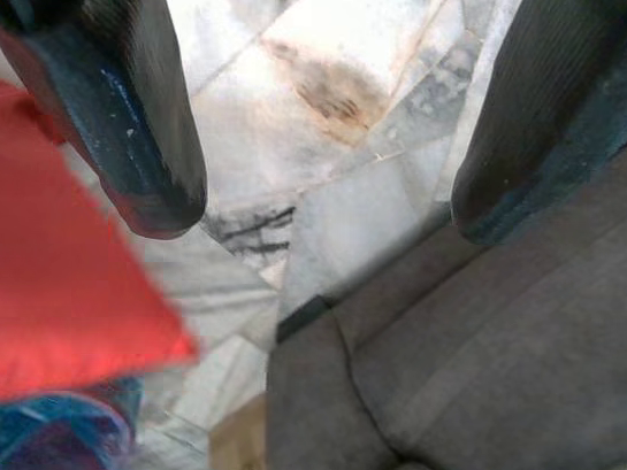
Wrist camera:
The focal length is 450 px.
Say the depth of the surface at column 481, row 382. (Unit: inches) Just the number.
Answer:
25
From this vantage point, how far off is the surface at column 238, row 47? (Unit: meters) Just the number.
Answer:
0.71
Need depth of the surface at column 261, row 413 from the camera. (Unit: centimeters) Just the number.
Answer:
109
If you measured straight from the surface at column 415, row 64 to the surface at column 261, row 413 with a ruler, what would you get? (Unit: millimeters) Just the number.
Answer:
840
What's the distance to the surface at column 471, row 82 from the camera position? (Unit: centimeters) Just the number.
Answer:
83
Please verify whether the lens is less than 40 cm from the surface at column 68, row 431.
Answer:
No
